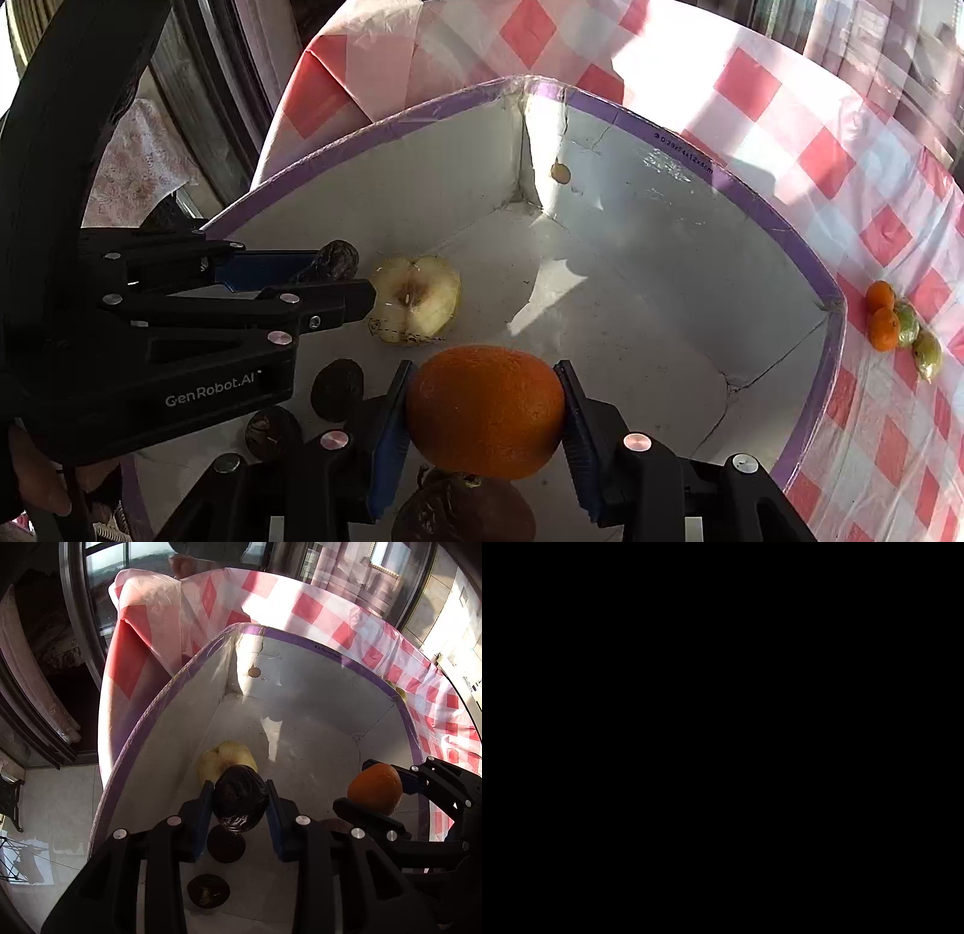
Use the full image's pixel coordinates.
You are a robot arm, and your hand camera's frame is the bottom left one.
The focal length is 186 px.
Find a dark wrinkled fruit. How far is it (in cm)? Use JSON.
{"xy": [240, 801], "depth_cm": 10.2}
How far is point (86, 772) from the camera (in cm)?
82.8
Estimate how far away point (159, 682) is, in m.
0.14
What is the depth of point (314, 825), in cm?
7.2
